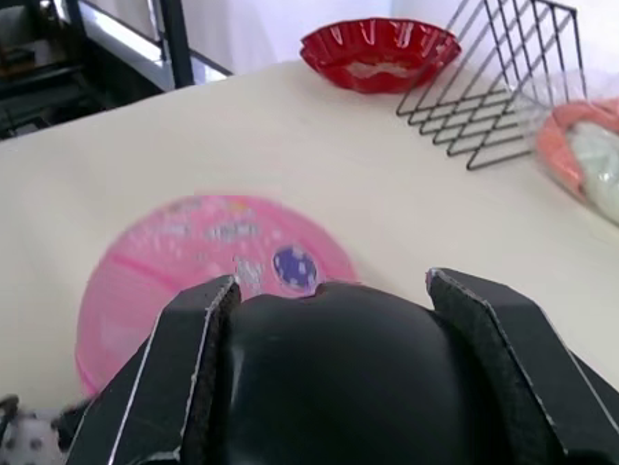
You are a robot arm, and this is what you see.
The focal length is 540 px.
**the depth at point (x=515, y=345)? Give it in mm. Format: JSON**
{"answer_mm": 67}

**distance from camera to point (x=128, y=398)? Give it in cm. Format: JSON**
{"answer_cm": 6}

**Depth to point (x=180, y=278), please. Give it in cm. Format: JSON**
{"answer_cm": 27}

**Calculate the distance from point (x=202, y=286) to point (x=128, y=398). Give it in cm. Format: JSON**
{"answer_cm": 3}

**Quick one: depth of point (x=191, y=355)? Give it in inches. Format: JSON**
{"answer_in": 3}

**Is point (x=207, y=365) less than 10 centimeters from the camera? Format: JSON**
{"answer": true}

